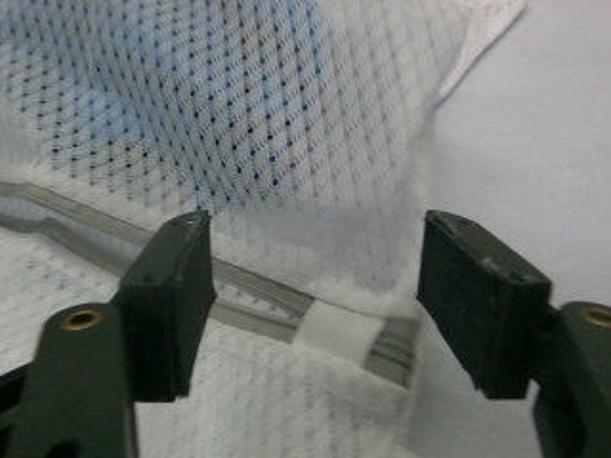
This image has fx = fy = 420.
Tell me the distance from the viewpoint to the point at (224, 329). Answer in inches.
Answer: It's 5 in away.
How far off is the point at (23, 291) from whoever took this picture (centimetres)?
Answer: I'd say 14 cm.
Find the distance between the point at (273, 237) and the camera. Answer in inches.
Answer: Roughly 6 in.
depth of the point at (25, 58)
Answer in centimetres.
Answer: Somewhere near 17 cm.
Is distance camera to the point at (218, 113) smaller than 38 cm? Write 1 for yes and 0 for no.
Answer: 1
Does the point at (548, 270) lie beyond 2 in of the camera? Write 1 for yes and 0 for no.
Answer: 1
